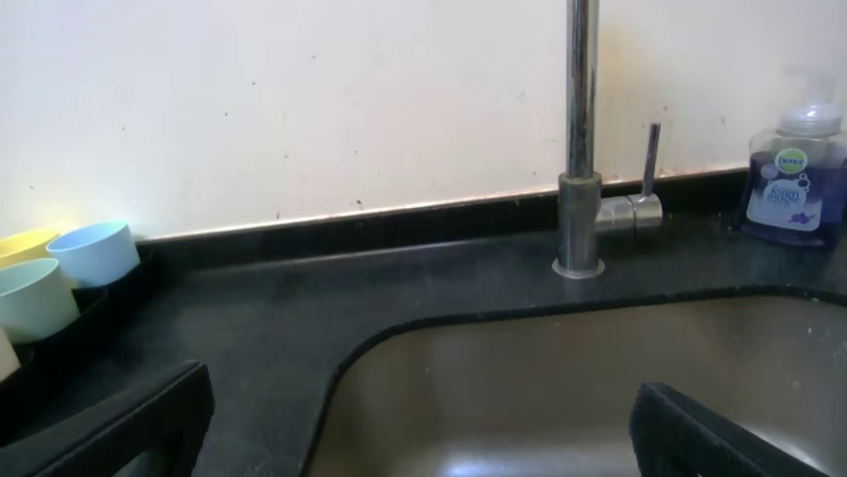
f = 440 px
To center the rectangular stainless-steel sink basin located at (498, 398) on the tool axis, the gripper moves 63mm right and 227mm down.
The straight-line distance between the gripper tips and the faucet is 332mm.
